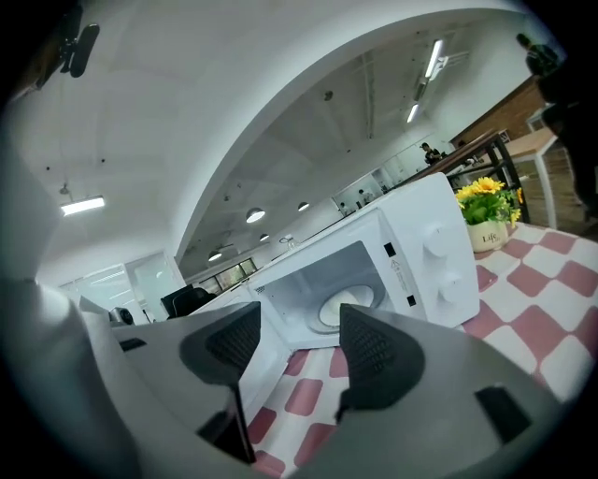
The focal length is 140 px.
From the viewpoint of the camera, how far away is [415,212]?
14.6cm

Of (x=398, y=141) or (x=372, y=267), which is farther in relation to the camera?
(x=398, y=141)

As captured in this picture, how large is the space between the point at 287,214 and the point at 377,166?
4.025m

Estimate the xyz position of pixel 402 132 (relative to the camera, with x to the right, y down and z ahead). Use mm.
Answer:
(3593, -3670, 3641)

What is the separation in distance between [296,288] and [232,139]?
1481 mm

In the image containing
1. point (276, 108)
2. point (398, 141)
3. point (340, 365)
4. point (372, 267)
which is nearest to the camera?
point (340, 365)

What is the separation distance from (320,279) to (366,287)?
21.7 cm

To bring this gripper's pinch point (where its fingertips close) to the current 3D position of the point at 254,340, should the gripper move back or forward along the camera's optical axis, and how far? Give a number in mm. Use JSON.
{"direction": "back", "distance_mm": 23}

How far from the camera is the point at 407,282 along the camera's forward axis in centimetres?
19.2

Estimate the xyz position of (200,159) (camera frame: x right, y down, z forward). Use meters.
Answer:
(-1.273, -0.986, 1.452)

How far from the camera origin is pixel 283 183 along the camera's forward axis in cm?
472.7

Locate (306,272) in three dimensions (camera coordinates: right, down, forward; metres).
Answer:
(0.027, 0.144, 0.553)

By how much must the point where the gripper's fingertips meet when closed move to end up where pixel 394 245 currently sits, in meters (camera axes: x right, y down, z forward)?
(0.144, -0.040, 0.076)

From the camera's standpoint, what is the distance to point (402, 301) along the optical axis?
0.200 m

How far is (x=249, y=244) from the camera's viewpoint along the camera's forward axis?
19.383 ft

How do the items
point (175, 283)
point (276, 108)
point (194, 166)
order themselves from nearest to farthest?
point (276, 108) → point (194, 166) → point (175, 283)

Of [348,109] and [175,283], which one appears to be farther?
[348,109]

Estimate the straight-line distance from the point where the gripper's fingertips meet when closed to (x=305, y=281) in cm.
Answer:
45.2

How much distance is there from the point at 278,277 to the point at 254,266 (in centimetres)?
641.2

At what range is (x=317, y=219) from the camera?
586.5 cm

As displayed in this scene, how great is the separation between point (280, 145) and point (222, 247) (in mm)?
4272

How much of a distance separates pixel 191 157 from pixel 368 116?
4.383 meters

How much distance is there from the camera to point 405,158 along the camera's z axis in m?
3.900

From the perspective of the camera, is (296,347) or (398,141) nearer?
(296,347)

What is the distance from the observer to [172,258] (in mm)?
2432

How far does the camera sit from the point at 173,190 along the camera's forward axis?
197.9 centimetres

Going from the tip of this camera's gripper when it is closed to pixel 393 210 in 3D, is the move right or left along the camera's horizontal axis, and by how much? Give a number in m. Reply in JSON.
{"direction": "right", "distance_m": 0.124}
